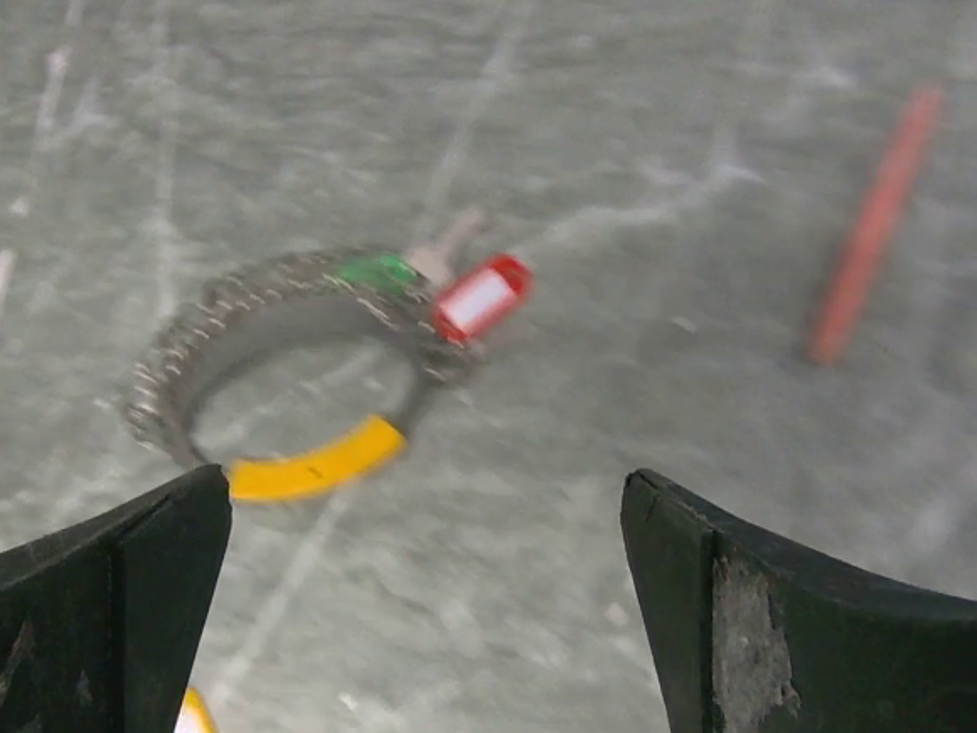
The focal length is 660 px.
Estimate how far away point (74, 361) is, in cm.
32.0
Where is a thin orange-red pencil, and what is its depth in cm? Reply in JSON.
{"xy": [885, 201], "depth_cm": 29.0}
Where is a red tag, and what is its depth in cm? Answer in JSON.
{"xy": [484, 295], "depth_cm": 30.0}
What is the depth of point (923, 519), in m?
0.271
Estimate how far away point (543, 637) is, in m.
0.277
